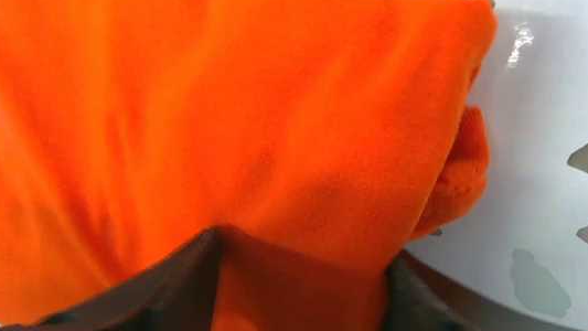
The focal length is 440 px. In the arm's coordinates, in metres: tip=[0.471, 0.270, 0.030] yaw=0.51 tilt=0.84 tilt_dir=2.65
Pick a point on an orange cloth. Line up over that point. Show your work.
Orange cloth: at (166, 93)
Spot straight below the gripper: (291, 239)
Error right in the picture ≈ -0.041 m
Error up in the picture ≈ 0.049 m
Picture right, in the arm's axes = (cos(yaw), sin(yaw)) = (cos(0.51), sin(0.51)) = (0.873, 0.488)
Picture up, in the arm's axes = (-sin(yaw), cos(yaw)) = (-0.488, 0.873)
Move = error right × picture right + error up × picture up = -0.041 × (0.873, 0.488) + 0.049 × (-0.488, 0.873) = (-0.060, 0.023) m
Goal = tip + move = (0.471, 0.270) + (-0.060, 0.023) = (0.411, 0.293) m
Length of the move = √((-0.060)² + 0.023²) = 0.064 m
Lined up to begin with (within 0.02 m)? 0.064 ≥ 0.02, so no
